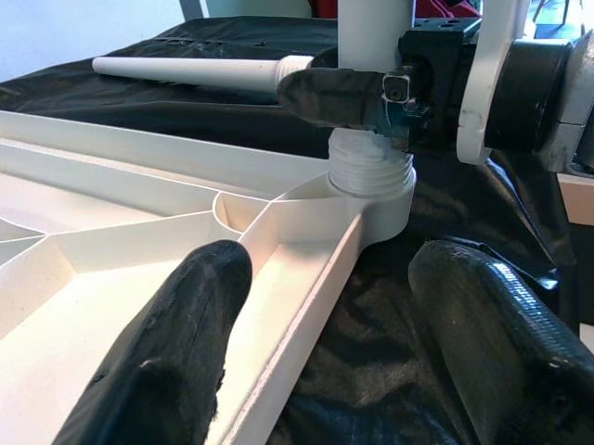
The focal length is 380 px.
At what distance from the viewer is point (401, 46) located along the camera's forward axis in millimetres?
165

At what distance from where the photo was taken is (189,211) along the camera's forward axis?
0.846 ft

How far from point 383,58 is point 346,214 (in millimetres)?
87

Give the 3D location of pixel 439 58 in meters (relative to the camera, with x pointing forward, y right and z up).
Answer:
(0.156, 0.058, 0.069)

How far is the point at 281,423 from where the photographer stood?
0.154 metres

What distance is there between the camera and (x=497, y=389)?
6.7 cm

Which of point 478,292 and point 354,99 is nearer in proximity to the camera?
point 478,292

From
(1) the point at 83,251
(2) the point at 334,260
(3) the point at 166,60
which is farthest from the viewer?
(3) the point at 166,60

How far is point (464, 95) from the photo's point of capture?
154 millimetres

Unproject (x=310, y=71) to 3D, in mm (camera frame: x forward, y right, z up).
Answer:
(184, 5, 74)

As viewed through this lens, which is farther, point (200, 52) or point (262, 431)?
point (200, 52)

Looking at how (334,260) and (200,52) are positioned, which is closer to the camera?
(334,260)

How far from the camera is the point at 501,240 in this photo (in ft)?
0.746

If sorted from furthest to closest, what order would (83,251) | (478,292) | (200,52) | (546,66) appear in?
(200,52) → (83,251) → (546,66) → (478,292)

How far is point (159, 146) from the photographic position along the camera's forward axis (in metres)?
0.309

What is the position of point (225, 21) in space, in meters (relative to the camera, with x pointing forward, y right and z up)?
(0.784, -0.160, 0.425)

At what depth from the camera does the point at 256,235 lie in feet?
0.684

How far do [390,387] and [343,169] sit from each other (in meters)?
0.117

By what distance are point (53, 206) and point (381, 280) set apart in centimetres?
25.9

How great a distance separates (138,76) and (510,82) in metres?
0.503

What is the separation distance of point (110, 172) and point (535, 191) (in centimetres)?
31.3

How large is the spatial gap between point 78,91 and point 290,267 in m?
0.473

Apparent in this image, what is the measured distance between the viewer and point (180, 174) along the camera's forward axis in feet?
1.016
